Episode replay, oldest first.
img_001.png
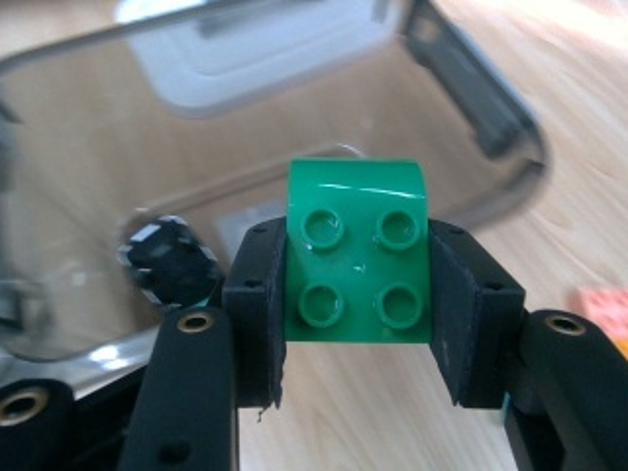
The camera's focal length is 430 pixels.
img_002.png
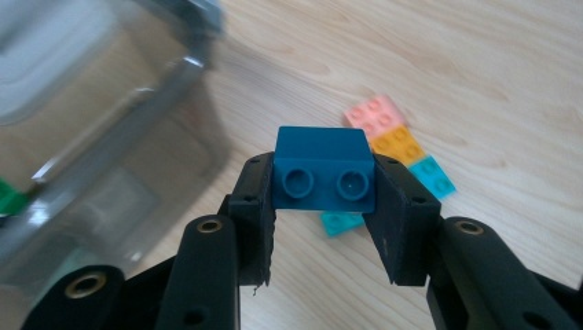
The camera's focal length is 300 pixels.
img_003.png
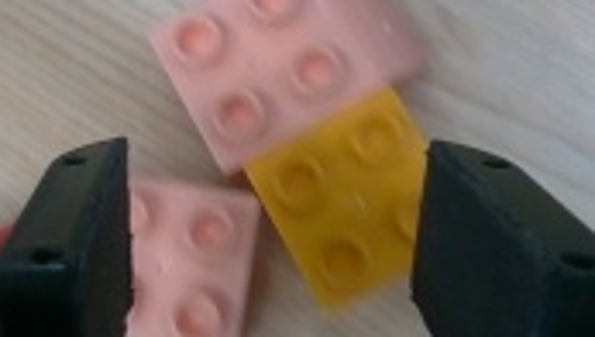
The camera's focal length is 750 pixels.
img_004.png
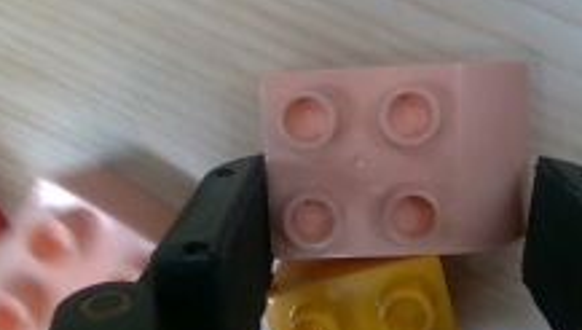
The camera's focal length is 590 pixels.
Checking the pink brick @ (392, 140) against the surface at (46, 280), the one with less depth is the pink brick @ (392, 140).
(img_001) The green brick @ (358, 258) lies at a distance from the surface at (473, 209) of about 3 inches.
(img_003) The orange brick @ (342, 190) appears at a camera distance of 5 inches.
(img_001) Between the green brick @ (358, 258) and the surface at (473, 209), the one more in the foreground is the green brick @ (358, 258).
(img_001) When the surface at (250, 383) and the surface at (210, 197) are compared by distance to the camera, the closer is the surface at (250, 383).
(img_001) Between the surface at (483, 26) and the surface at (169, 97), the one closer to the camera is the surface at (169, 97).
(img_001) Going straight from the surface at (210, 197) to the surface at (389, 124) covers 6 inches.
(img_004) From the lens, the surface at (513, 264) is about 4 inches away.
